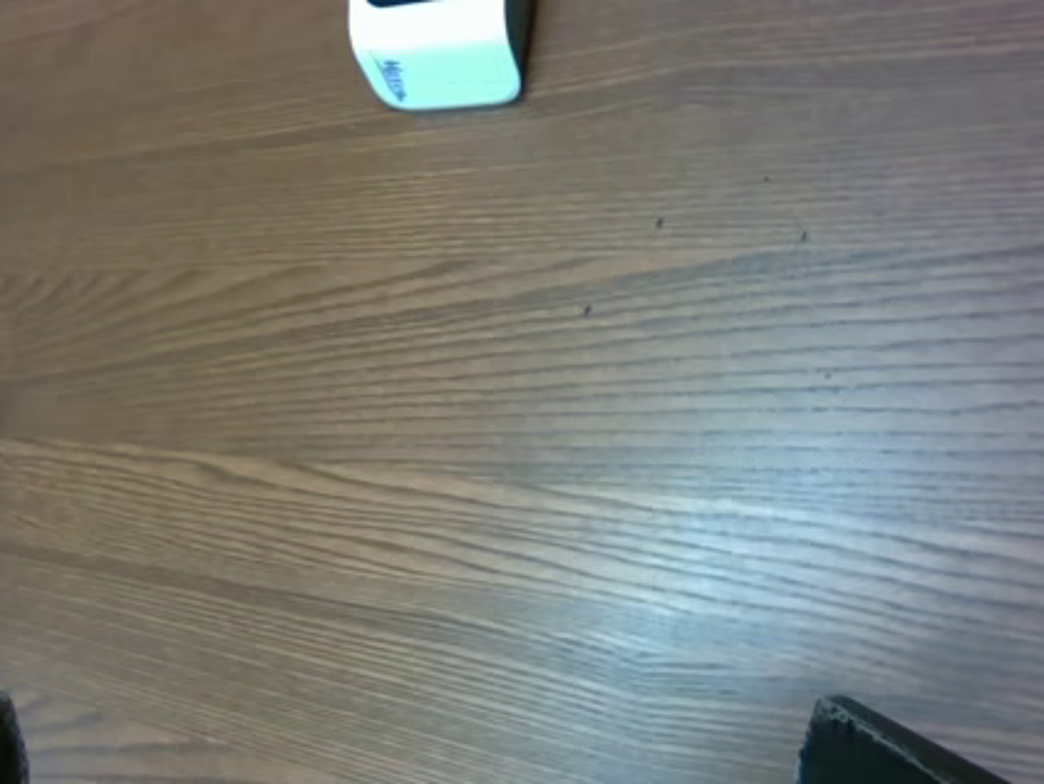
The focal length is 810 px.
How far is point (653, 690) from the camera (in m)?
0.364
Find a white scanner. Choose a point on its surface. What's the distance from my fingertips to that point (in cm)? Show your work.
Where the fingertips would meet: pixel (405, 738), depth ≈ 9.5 cm
White scanner: pixel (440, 48), depth ≈ 42.0 cm
Ahead = object depth - fingertip depth = 42.0 - 9.5 = 32.5 cm
Right of the fingertips ≈ 1.8 cm
Down from the fingertips ≈ -24.2 cm
Straight-line distance = √(ahead² + right² + down²) = √(32.5² + 1.8² + (-24.2)²) = 40.6 cm
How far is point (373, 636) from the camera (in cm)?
42.6
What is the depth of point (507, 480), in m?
0.412
